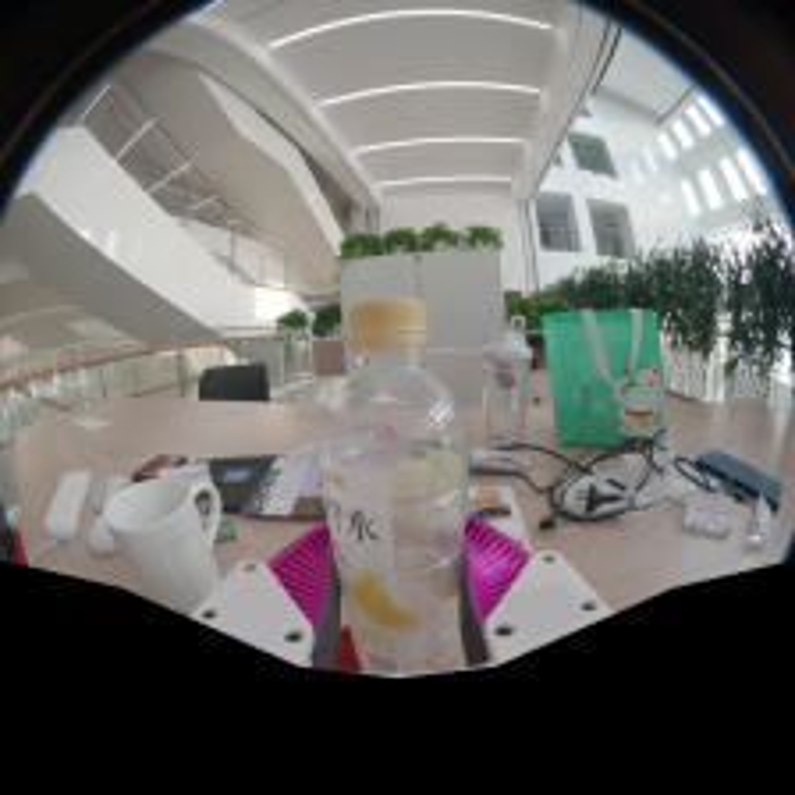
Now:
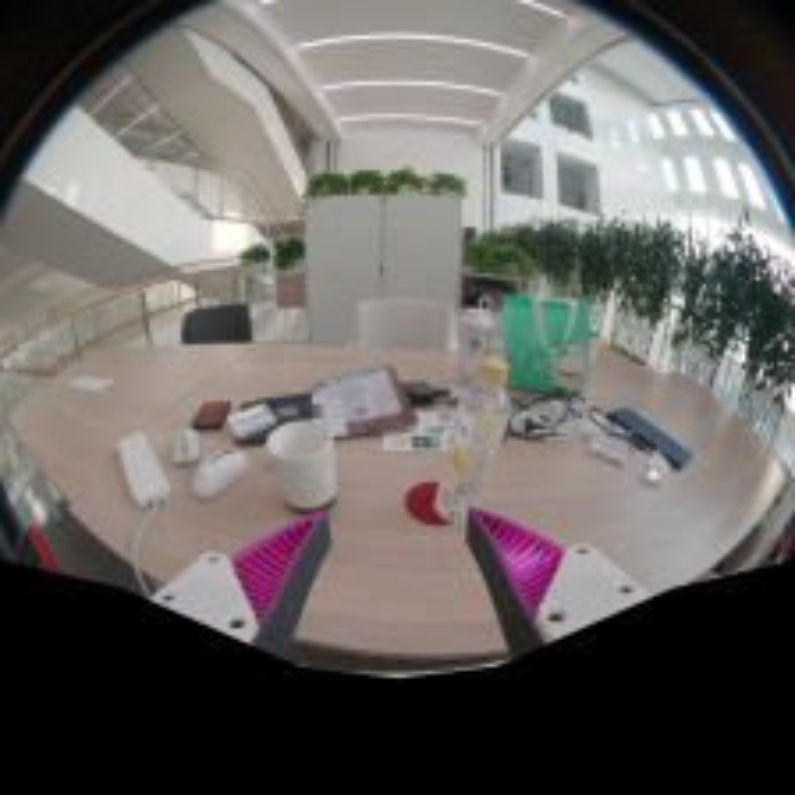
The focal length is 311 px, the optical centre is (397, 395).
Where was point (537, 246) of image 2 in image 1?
[582, 298]
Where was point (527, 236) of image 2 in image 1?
[570, 288]
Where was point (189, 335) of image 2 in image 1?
[204, 392]
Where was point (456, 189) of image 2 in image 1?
[491, 241]
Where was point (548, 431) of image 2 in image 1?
[623, 504]
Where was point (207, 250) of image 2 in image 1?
[249, 317]
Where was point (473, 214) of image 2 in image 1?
[516, 277]
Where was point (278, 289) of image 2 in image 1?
[315, 356]
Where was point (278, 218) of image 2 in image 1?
[324, 289]
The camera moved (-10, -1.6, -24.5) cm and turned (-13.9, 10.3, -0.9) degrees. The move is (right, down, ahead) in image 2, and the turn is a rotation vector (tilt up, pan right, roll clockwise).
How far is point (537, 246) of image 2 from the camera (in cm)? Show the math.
Same point in image 1: (582, 298)
Lens distortion: too large to triangulate
Estimated depth ≈ 415.9 cm
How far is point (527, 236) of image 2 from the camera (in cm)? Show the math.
Same point in image 1: (570, 288)
Lens distortion: too large to triangulate
Estimated depth ≈ 434.5 cm
